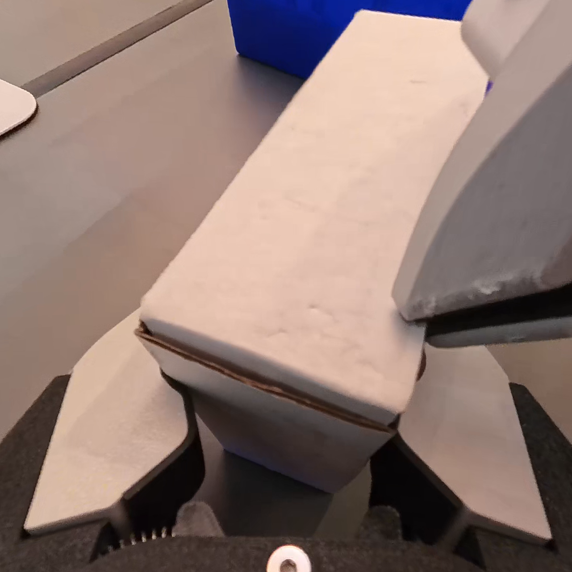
Measured from the camera, the surface at column 87, row 24 is 37 centimeters away.
The estimated distance from the surface at column 564, row 494 to the surface at column 206, row 174 is 24 centimeters.
The range from the camera to the surface at column 119, row 144 is 27 centimeters.
The distance between the lens and the surface at column 20, row 409 is 16 centimeters.
From the viewpoint of this photo, the surface at column 564, row 494 is 6 centimeters away.
A string stretched from the surface at column 238, row 23 to the surface at column 87, row 24 would measure 16 centimeters.
